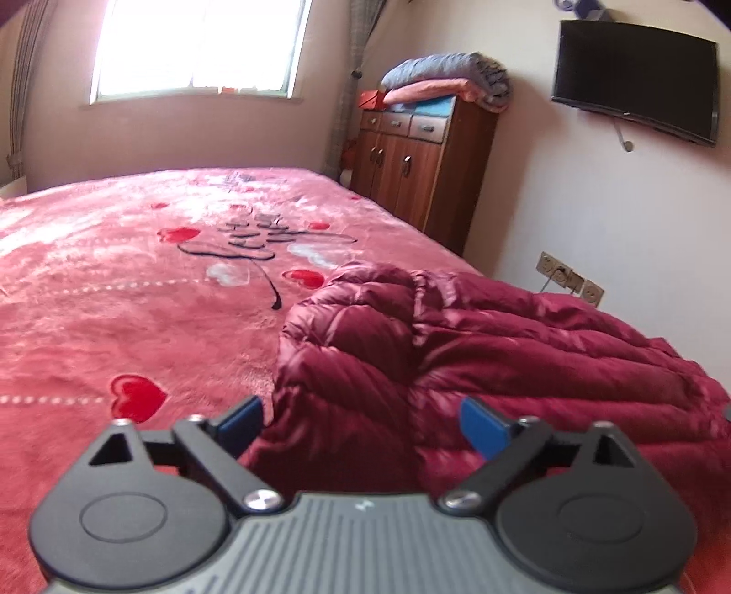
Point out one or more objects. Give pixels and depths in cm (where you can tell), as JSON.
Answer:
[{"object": "dark red puffer jacket", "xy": [503, 347], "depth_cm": 21.7}, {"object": "pink heart-print blanket", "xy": [137, 283], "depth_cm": 35.6}, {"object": "wall-mounted TV", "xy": [635, 78]}, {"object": "wooden cabinet", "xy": [421, 169], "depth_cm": 147.7}]

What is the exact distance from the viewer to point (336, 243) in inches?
21.74

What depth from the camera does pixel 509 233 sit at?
1.419 m

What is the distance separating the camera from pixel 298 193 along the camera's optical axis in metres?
0.839

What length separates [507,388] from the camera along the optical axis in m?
0.199

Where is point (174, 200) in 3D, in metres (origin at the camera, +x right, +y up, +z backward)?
(-0.443, 0.282, -0.677)

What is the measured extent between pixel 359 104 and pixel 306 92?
363 millimetres

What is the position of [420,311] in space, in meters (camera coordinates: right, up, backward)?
(0.044, 0.006, -0.252)

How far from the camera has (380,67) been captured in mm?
1783

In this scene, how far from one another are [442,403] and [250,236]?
1.483ft

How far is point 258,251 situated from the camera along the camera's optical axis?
479 mm

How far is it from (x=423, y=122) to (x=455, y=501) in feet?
5.508

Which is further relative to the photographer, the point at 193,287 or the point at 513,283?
the point at 513,283

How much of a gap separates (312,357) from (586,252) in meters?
1.311

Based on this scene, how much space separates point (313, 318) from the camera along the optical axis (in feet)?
0.693

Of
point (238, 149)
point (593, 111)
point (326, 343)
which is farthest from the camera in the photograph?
point (238, 149)

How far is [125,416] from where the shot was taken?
0.675ft

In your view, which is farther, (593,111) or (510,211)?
(510,211)
